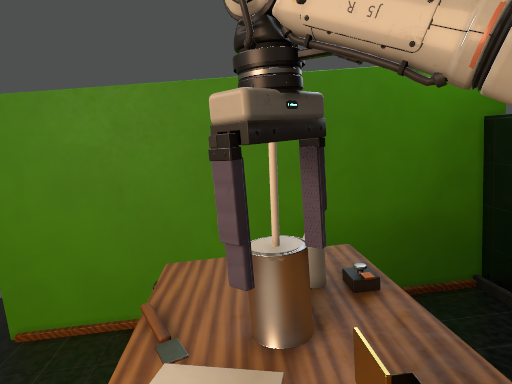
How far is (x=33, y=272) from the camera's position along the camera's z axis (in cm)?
230.8

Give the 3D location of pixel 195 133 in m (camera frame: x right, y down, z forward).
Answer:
(-0.390, -0.377, 2.264)

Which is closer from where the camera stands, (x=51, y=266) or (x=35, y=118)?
(x=35, y=118)

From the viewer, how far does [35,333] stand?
2.332 meters

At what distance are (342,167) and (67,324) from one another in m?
2.144

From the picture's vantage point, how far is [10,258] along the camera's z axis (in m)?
2.282

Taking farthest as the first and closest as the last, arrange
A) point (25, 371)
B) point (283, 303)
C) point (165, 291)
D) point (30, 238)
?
point (30, 238), point (25, 371), point (165, 291), point (283, 303)

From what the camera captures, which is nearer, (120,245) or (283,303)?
(283,303)

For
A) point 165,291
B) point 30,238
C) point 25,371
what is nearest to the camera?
point 165,291

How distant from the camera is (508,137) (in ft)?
7.283

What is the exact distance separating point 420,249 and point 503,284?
0.560m

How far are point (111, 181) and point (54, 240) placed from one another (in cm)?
54.2

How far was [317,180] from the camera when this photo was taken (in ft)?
1.313

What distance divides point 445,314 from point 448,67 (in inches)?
95.08

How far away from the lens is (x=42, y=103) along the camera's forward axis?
2.161m

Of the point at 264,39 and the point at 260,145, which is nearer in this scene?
the point at 264,39

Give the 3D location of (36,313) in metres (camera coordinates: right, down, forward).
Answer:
(-1.468, 0.813, 2.350)

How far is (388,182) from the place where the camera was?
2.422m

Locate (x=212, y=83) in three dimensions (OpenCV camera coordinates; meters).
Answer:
(-0.276, -0.688, 2.228)

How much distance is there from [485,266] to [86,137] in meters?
2.883

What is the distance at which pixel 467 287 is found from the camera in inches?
100.29

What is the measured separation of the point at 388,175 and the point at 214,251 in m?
1.301

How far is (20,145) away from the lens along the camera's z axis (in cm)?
218.6
